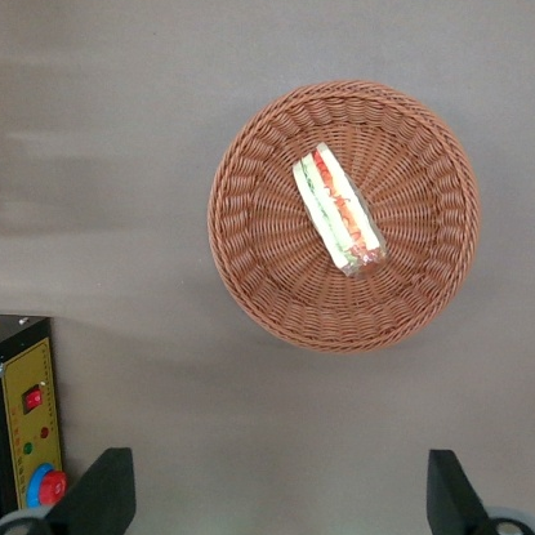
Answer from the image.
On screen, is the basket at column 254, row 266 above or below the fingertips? In the 2D image, the basket at column 254, row 266 is above the fingertips.
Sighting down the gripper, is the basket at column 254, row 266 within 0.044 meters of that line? no
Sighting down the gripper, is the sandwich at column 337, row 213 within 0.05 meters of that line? no
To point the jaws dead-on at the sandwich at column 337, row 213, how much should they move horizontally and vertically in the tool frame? Shift 2.9 centimeters to the right and 7.8 centimeters up.
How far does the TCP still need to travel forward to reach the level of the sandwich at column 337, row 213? Around 34.8 centimeters to go.
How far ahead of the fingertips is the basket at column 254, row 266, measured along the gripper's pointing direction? That'd be 43.5 centimeters.
